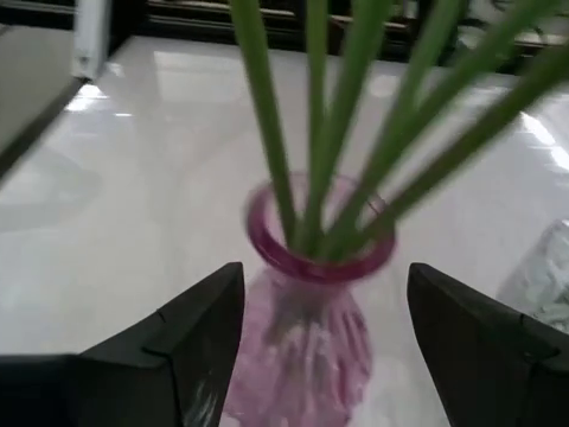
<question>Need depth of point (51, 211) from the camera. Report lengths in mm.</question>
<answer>246 mm.</answer>
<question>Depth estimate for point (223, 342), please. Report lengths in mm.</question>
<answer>83 mm.</answer>
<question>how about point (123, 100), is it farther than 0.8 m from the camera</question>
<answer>No.</answer>
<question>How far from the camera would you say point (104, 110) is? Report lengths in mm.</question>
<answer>333 mm.</answer>
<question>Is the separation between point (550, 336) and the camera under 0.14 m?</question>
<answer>Yes.</answer>
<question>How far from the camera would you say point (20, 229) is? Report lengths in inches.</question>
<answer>9.2 in.</answer>
